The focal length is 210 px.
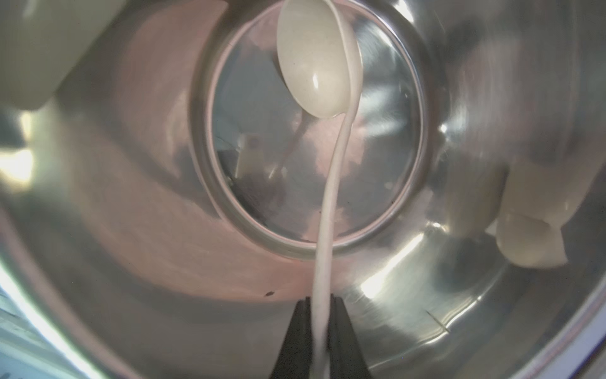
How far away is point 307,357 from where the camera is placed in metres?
0.066

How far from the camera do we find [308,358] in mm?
65

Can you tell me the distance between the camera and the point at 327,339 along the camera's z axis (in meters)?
0.076

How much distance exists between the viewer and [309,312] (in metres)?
0.084

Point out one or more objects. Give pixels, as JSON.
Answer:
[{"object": "spoon", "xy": [314, 65]}]

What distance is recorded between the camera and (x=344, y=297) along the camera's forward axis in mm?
186

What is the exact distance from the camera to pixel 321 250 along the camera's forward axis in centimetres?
9.1

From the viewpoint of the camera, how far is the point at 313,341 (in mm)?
73

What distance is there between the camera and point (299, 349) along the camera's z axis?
0.212 ft
